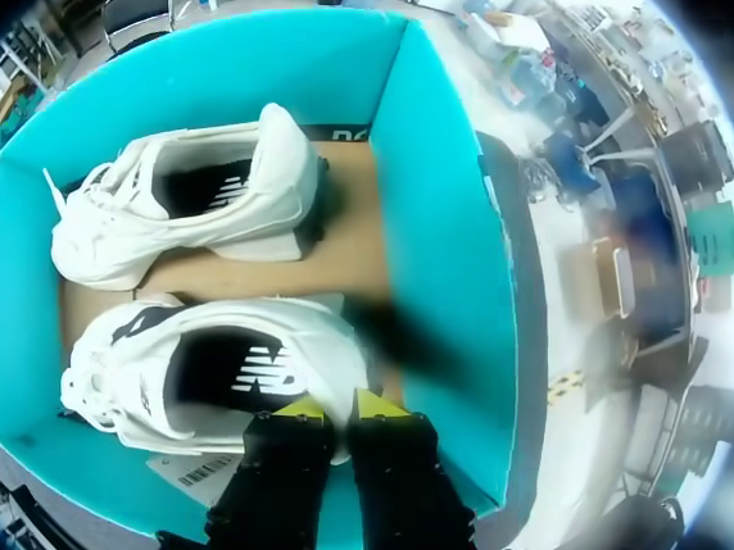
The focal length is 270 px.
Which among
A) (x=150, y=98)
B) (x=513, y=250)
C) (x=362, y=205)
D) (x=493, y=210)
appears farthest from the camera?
(x=513, y=250)

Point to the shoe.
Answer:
[202, 377]

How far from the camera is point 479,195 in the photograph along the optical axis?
10.2cm

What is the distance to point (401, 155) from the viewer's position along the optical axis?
178 millimetres

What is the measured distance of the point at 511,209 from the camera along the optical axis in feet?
0.927

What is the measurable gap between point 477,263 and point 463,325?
34 millimetres

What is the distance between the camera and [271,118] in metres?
0.114

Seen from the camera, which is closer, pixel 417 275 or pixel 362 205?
pixel 417 275

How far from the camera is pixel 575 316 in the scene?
1.224 metres

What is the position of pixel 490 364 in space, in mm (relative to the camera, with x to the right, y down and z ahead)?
(54, 38, 104)

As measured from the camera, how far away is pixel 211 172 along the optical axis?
166 millimetres

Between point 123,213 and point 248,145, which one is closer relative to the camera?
point 123,213

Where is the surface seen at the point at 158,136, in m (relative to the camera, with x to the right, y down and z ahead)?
(-0.123, -0.087, 0.112)

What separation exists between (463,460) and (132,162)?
0.260 metres

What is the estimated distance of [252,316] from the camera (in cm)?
10.5

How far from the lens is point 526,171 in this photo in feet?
4.145

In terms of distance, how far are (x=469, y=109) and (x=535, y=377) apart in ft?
4.912

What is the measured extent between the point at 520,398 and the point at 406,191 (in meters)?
0.266
